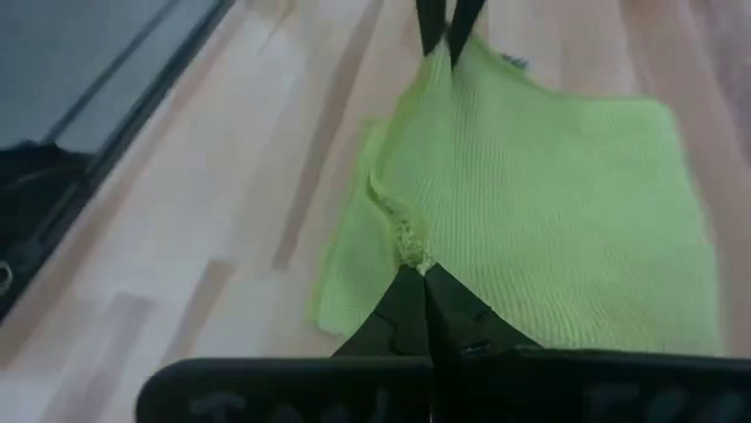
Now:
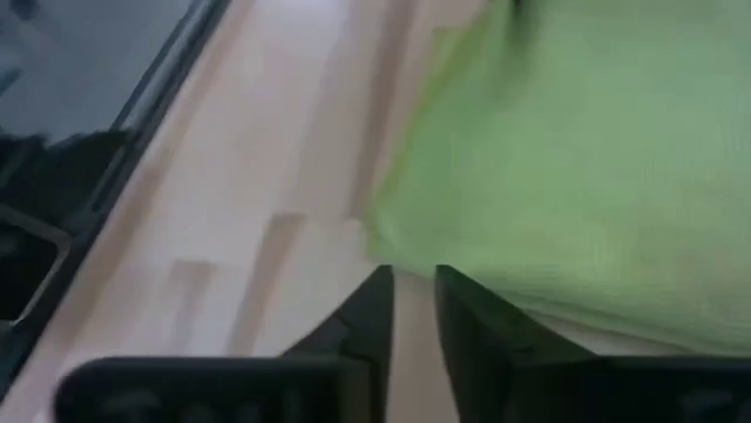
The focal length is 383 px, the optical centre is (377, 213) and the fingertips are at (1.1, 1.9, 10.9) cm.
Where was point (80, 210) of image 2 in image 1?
[25, 241]
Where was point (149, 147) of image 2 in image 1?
[103, 183]
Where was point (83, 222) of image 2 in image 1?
[28, 253]
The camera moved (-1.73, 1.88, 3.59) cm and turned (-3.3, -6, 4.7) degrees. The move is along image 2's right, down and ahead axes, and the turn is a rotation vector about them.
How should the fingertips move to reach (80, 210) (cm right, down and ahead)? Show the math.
In image 1: (25, 241)
Lens distortion: small
With the camera's turn undone = (25, 241) rotated by (3.3, 6, -4.7) degrees = (96, 242)
Disparity in y = 242 - 210 = 32 px
Pixels from centre = 242 - 213 = 29 px
Depth = (focal length · move down - pixels from centre · move ahead) / disparity = (383 · 1.88 - 29 · 3.59) / 32 = (720.04 - 104.11) / 32 = 615.93 / 32 = 19.2 cm
Right of the camera ≈ -15.1 cm
Down from the camera ≈ -0.1 cm
Offset = (right, down, depth) - fingertips = (-15.1, -0.1, 19.2) - (1.1, 1.9, 10.9) = (-16.2, -2.0, 8.3) cm
Between the fingers? no
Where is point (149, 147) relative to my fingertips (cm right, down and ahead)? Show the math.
In image 1: (103, 183)
Lens distortion: small
With the camera's turn undone = (103, 183) rotated by (3.3, 6, -4.7) degrees = (156, 183)
Disparity in y = 183 - 147 = 36 px
Pixels from centre = 183 - 213 = -30 px
Depth = (focal length · move down - pixels from centre · move ahead) / disparity = (383 · 1.88 - (-30) · 3.59) / 36 = (720.04 - (-107.7)) / 36 = 827.74 / 36 = 23.0 cm
Right of the camera = (x - centre x) · depth / focal length = (149 - 377) · 23.0 / 383 = -13.7 cm
Down from the camera = (y - centre y) · depth / focal length = (147 - 213) · 23.0 / 383 = -4.0 cm
Offset = (right, down, depth) - fingertips = (-13.7, -4.0, 23.0) - (1.1, 1.9, 10.9) = (-14.8, -5.9, 12.1) cm
Between the fingers? no
